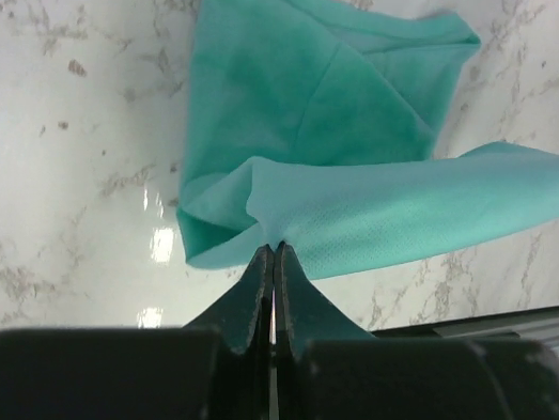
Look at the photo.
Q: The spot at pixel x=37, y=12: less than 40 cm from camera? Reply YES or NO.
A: YES
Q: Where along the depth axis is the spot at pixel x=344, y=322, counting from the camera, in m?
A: 0.081 m
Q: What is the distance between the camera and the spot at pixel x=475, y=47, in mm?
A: 340 mm
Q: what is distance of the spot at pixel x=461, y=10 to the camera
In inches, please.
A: 13.2 in
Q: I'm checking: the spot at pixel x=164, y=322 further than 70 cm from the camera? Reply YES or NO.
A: NO
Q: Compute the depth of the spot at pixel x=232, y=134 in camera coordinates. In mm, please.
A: 280 mm
